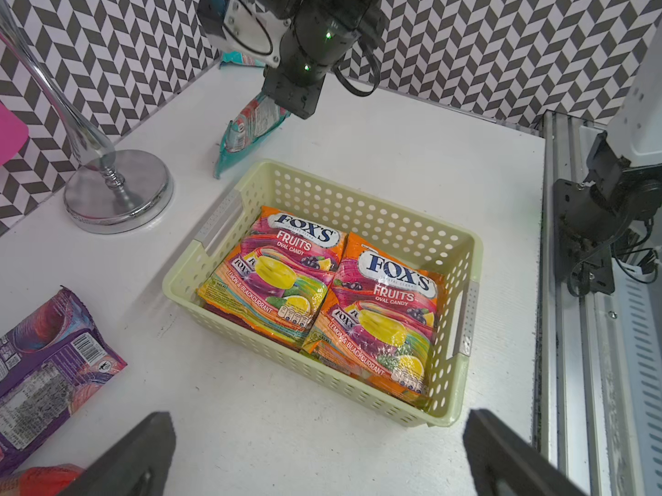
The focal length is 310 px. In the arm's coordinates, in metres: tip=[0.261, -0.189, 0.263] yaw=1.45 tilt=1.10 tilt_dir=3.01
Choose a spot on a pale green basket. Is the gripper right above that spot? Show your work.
Pale green basket: pixel (435, 245)
Spot straight below the gripper: (302, 460)
Offset right in the image ~ 0.167 m
Offset up in the image ~ 0.204 m
Image right, in the arm's axes = (cos(yaw), sin(yaw)) = (cos(1.45), sin(1.45)) = (0.121, 0.993)
Image up, in the arm's axes = (-sin(yaw), cos(yaw)) = (-0.993, 0.121)
Move = offset right * image right + offset up * image up = 0.167 * (0.121, 0.993) + 0.204 * (-0.993, 0.121) = (-0.182, 0.191) m
Target = tip + move = (0.261, -0.189) + (-0.182, 0.191) = (0.079, 0.002) m
Length of the move = sqrt((-0.182)**2 + 0.191**2) = 0.264 m
Lined up (within 0.02 m)? 0.264 >= 0.02, so no
